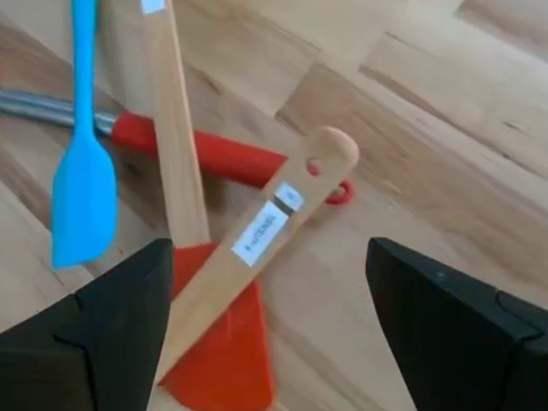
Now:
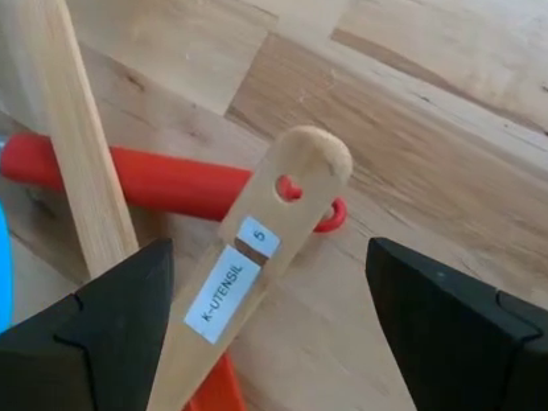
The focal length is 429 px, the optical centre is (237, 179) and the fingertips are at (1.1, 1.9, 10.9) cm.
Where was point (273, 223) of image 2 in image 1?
[301, 188]
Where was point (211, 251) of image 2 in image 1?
[256, 204]
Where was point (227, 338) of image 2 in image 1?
[260, 265]
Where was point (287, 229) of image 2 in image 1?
[310, 193]
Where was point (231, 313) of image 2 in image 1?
[264, 247]
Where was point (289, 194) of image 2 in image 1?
[314, 171]
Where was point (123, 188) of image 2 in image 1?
[199, 159]
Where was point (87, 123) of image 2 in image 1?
[181, 111]
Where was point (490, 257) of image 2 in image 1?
[452, 236]
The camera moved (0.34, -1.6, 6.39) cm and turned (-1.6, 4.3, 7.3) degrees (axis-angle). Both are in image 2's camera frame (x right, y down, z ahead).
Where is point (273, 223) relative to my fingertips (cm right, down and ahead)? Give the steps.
Same point in image 1: (301, 188)
Lens distortion: small
Corrected for the turn = (301, 188) rotated by (1.6, -4.3, -7.3) degrees = (268, 170)
Parallax in y = 170 - 223 = -53 px
Pixels from centre = 170 - 179 = -9 px
Depth = (focal length * move down - pixels from centre * move ahead) / parallax = (429 * (-1.6) - (-9) * 6.39) / (-53) = (-686.4 - (-57.51)) / (-53) = -628.89 / (-53) = 11.9 cm
Right of the camera = (x - centre x) * depth / focal length = (273 - 237) * 11.9 / 429 = 1.0 cm
Down from the camera = (y - centre y) * depth / focal length = (223 - 179) * 11.9 / 429 = 1.2 cm
From the fingertips = (right, down, depth) - fingertips = (1.0, 1.2, 11.9) - (1.1, 1.9, 10.9) = (-0.1, -0.7, 1.0) cm
Between the fingers? maybe
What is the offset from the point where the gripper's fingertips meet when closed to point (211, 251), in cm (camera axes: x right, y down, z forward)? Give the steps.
Same point in image 1: (256, 204)
Lens distortion: small
Corrected for the turn = (256, 204) rotated by (1.6, -4.3, -7.3) degrees = (226, 191)
Parallax in y = 191 - 251 = -60 px
Pixels from centre = 191 - 179 = 12 px
Depth = (focal length * move down - pixels from centre * move ahead) / parallax = (429 * (-1.6) - 12 * 6.39) / (-60) = (-686.4 - 76.68) / (-60) = -763.08 / (-60) = 12.7 cm
Right of the camera = (x - centre x) * depth / focal length = (211 - 237) * 12.7 / 429 = -0.8 cm
Down from the camera = (y - centre y) * depth / focal length = (251 - 179) * 12.7 / 429 = 2.1 cm
From the fingertips = (right, down, depth) - fingertips = (-0.8, 2.1, 12.7) - (1.1, 1.9, 10.9) = (-1.9, 0.2, 1.8) cm
Between the fingers? no
